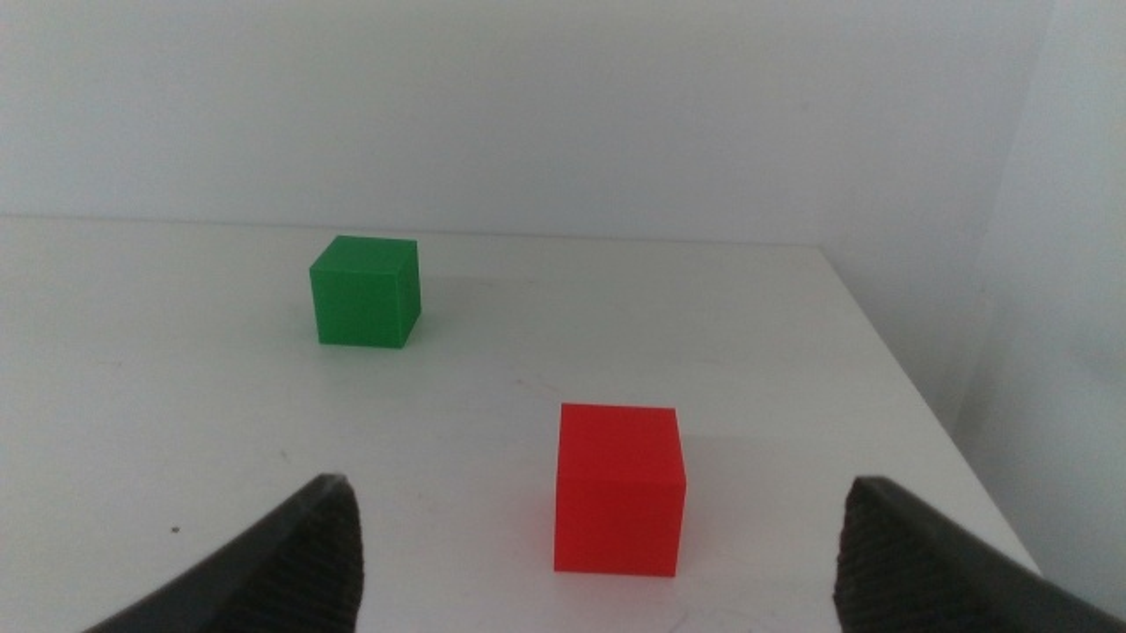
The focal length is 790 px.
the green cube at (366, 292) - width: 6.5 centimeters
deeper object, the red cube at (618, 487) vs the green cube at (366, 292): the green cube
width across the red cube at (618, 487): 4.9 centimeters
